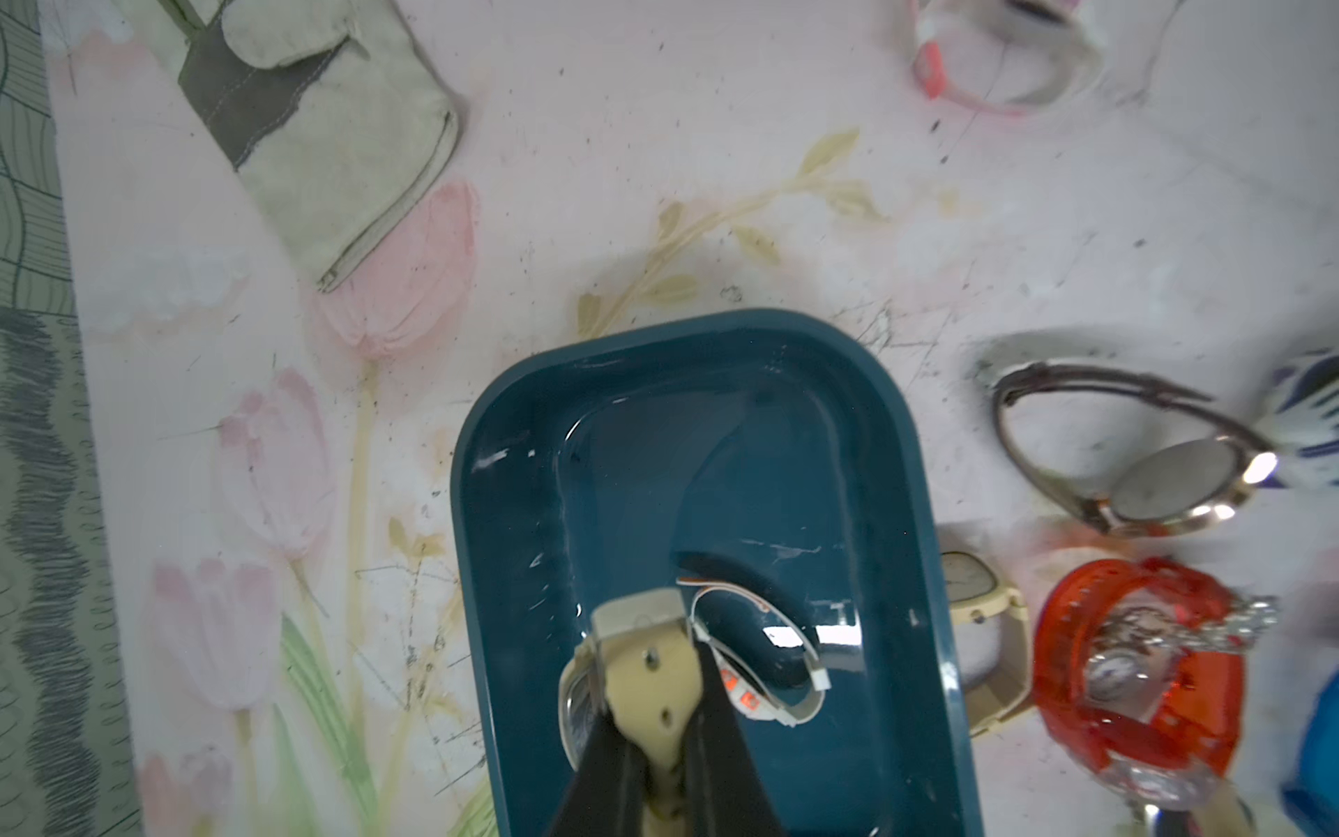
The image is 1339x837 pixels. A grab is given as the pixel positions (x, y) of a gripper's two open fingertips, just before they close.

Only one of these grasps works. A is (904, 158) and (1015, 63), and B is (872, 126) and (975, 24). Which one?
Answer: B

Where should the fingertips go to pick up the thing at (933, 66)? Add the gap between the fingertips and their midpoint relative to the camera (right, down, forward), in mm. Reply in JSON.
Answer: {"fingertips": [[898, 107], [955, 53]], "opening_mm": 28, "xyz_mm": [109, -125, 192]}

